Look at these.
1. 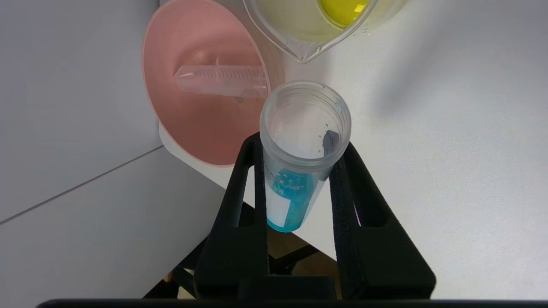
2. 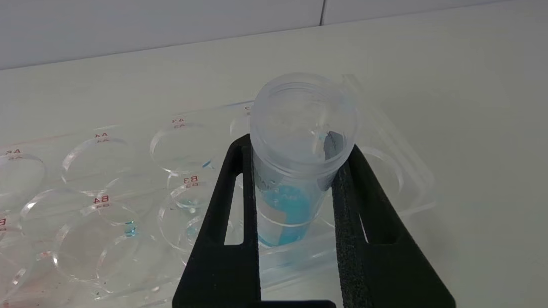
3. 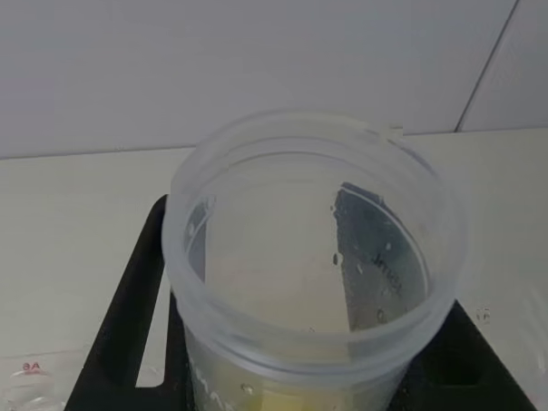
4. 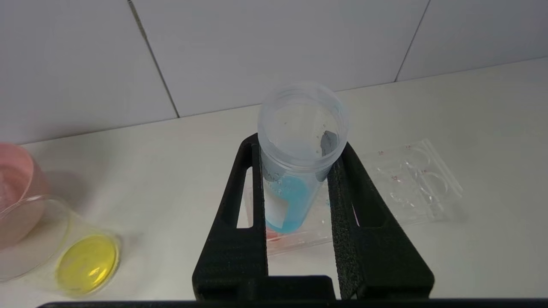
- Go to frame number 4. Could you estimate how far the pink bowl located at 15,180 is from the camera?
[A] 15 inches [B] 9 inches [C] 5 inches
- [A] 15 inches
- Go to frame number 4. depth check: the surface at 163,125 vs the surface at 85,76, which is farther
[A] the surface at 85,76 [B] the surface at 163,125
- [B] the surface at 163,125
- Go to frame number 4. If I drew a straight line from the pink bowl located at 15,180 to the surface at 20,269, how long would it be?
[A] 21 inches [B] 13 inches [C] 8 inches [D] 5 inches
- [D] 5 inches
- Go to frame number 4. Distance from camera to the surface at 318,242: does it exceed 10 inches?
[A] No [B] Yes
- [B] Yes
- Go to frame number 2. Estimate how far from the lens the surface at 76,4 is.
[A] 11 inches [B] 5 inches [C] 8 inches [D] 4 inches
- [A] 11 inches
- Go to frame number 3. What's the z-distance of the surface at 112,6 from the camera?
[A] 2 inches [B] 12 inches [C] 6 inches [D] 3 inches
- [B] 12 inches
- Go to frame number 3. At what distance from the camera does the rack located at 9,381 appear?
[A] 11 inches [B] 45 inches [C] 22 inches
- [A] 11 inches
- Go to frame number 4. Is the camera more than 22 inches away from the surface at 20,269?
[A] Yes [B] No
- [B] No
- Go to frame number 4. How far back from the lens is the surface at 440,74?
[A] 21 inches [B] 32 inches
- [A] 21 inches
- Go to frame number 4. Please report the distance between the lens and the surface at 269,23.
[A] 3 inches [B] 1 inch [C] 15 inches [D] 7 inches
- [C] 15 inches
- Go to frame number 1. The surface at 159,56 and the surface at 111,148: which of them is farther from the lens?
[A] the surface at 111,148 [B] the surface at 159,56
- [A] the surface at 111,148
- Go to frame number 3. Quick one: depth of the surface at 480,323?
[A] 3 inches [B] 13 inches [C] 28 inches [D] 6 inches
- [B] 13 inches
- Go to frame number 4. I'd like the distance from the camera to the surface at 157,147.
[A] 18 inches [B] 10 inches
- [A] 18 inches
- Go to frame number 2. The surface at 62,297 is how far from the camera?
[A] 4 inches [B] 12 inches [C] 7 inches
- [C] 7 inches
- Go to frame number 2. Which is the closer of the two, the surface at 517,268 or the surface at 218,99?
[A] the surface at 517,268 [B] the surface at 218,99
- [A] the surface at 517,268
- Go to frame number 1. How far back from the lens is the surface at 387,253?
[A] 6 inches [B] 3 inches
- [B] 3 inches
